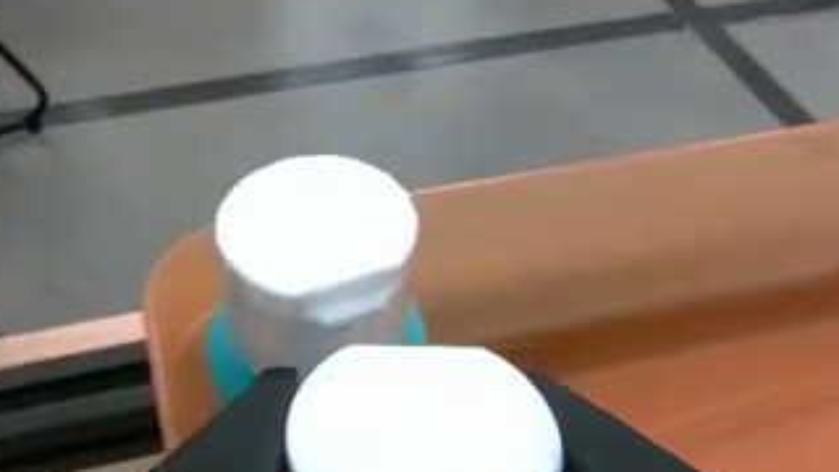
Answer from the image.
Query: the white cap at x=313, y=221 how wide
A. 17.4 cm
B. 4.8 cm
C. 2.6 cm
D. 9.2 cm
Result: C.
